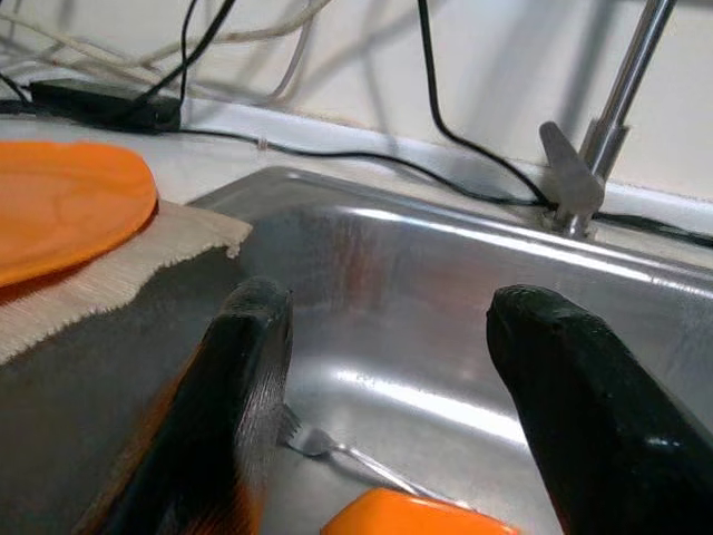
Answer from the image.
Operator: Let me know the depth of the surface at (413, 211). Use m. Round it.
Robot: 0.36
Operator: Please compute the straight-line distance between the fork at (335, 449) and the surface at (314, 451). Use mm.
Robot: 18
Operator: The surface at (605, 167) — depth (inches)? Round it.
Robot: 13
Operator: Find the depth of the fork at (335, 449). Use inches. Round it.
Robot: 14
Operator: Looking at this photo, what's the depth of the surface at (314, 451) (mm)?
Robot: 354
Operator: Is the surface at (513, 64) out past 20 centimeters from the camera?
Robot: yes
